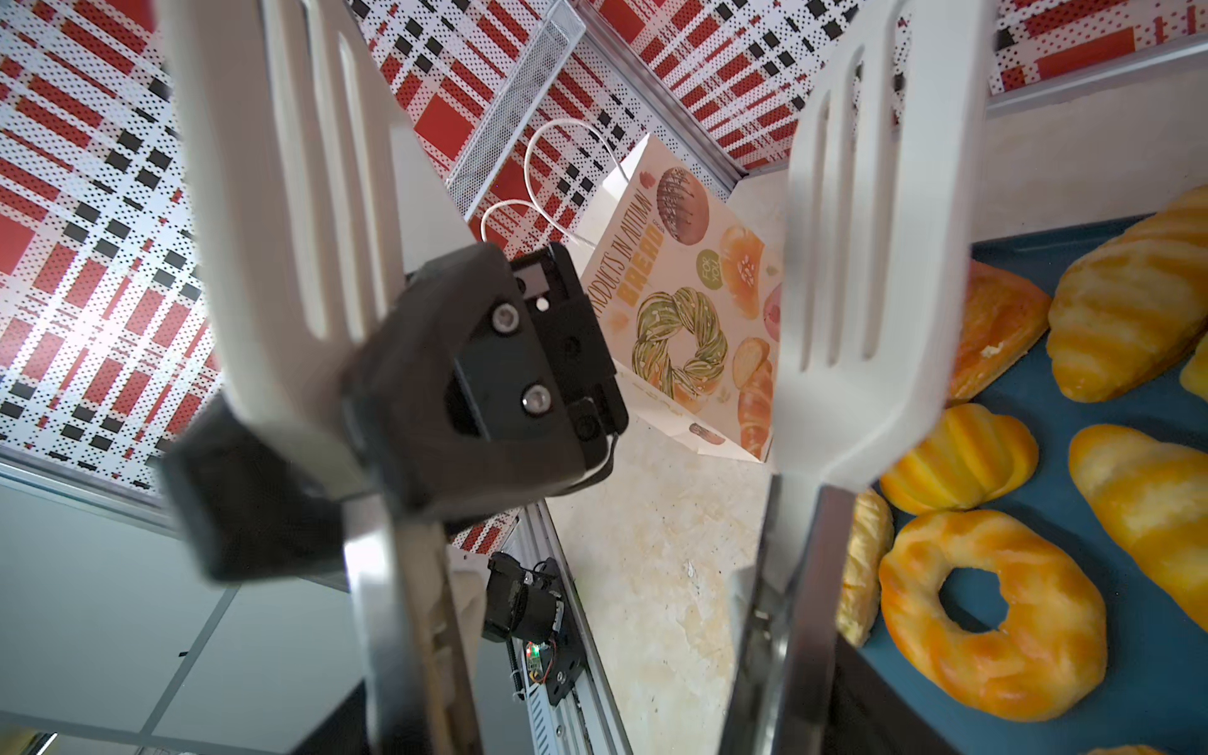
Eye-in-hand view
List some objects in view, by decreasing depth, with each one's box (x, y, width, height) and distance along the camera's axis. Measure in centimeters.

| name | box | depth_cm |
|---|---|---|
| paper bakery bag | [581, 137, 200, 324] | 40.9 |
| golden bread roll | [948, 260, 103, 143] | 30.5 |
| golden bread roll | [836, 489, 58, 158] | 30.2 |
| golden bread roll | [880, 404, 159, 111] | 27.0 |
| golden bread roll | [880, 510, 227, 212] | 21.5 |

